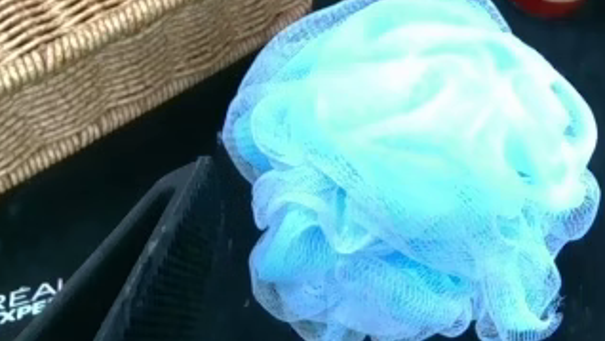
Prompt: Along the viewing direction, how far away is point column 250, row 178? Tell me briefly.
Response: About 0.241 meters.

Prompt: depth from camera for point column 457, row 155
Tell me briefly.
Response: 0.187 meters, roughly.

Prompt: How far does the light blue bath pouf at pixel column 409, row 164 lie from the point of view of this shot? Tell me briefly.
Response: Approximately 0.189 meters.

Prompt: Can you tell how far point column 392, row 326 is from the camera? Tell me briefly.
Response: Approximately 0.213 meters.

Prompt: Along the viewing direction, how far away is point column 293, row 320? Tell me briefly.
Response: Maybe 0.229 meters.

